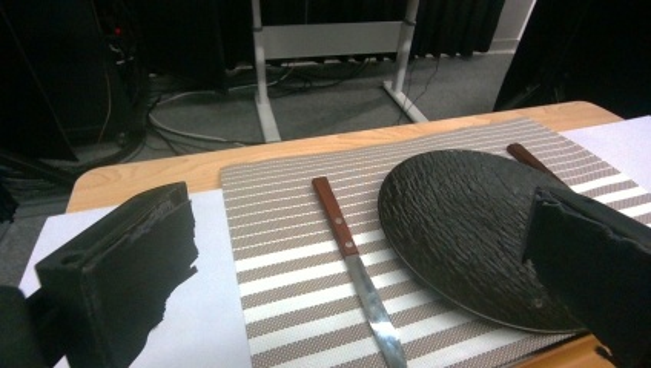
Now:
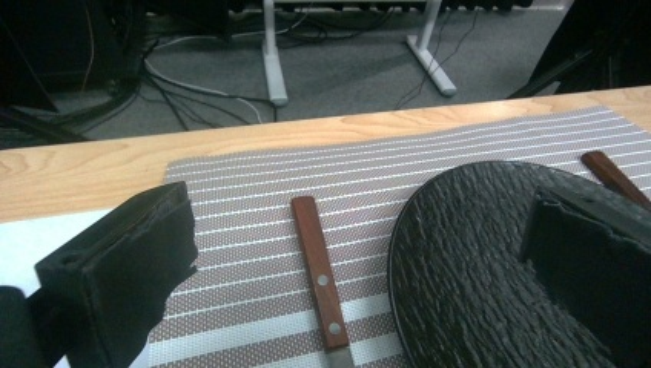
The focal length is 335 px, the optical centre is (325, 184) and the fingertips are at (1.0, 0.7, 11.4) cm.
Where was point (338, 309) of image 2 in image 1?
[350, 235]
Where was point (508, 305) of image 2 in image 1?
[456, 229]
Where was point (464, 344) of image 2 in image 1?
[428, 247]
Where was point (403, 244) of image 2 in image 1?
[387, 197]
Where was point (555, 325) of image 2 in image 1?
[485, 238]
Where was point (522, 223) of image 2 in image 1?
[465, 185]
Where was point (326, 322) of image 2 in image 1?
[343, 241]
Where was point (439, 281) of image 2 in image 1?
[412, 217]
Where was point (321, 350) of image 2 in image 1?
[342, 259]
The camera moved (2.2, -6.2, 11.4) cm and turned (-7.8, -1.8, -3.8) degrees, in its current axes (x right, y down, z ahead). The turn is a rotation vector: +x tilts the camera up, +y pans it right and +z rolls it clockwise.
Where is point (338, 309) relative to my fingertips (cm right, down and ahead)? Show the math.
In image 1: (350, 235)
Lens distortion: small
Corrected for the turn = (350, 235) rotated by (7.8, 1.8, 3.8) degrees = (358, 191)
Shift in y = 191 - 309 = -118 px
Pixels from centre = 191 - 184 = 7 px
Depth = (focal length * move down - pixels from centre * move ahead) / shift = (335 * (-6.2) - 7 * 11.4) / (-118) = (-2077 - 79.8) / (-118) = -2156.8 / (-118) = 18.3 cm
Right of the camera = (x - centre x) * depth / focal length = (338 - 325) * 18.3 / 335 = 0.7 cm
Down from the camera = (y - centre y) * depth / focal length = (309 - 184) * 18.3 / 335 = 6.8 cm
Offset = (right, down, depth) - fingertips = (0.7, 6.8, 18.3) - (1.0, 0.7, 11.4) = (-0.3, 6.1, 6.9) cm
Would closing now pinch that exact spot? no
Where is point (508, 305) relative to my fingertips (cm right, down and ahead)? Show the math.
In image 1: (456, 229)
Lens distortion: small
Corrected for the turn = (456, 229) rotated by (7.8, 1.8, 3.8) degrees = (465, 192)
Shift in y = 192 - 305 = -113 px
Pixels from centre = 192 - 184 = 8 px
Depth = (focal length * move down - pixels from centre * move ahead) / shift = (335 * (-6.2) - 8 * 11.4) / (-113) = (-2077 - 91.2) / (-113) = -2168.2 / (-113) = 19.2 cm
Right of the camera ≈ 10.6 cm
Down from the camera ≈ 7.1 cm
Offset = (right, down, depth) - fingertips = (10.6, 7.1, 19.2) - (1.0, 0.7, 11.4) = (9.6, 6.4, 7.8) cm
Would closing now pinch that exact spot? no
